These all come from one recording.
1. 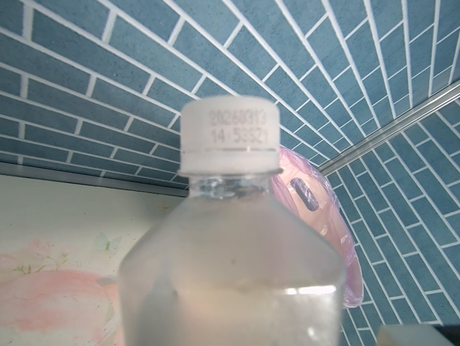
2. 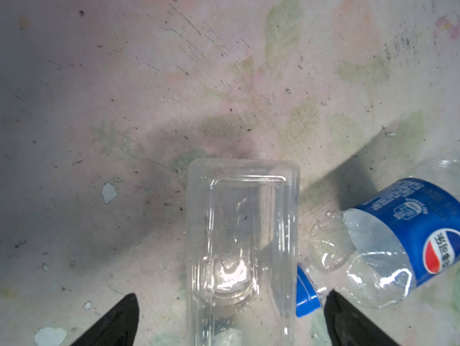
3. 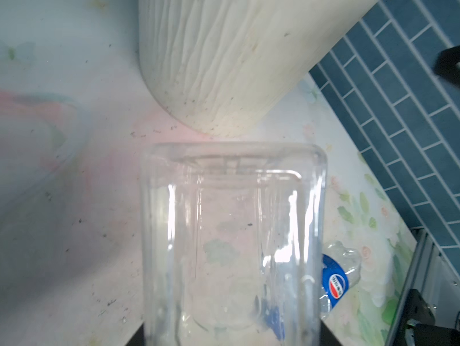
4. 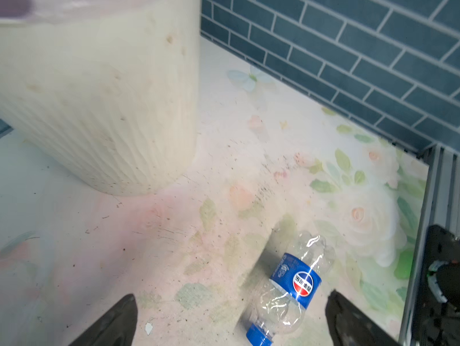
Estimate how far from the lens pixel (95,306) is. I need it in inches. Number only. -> 9.7
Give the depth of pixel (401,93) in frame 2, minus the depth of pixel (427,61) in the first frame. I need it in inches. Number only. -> -9.8
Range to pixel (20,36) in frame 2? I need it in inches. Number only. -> 4.8
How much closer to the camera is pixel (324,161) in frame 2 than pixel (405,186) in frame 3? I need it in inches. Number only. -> 14.6
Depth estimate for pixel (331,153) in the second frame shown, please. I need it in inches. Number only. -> 6.2
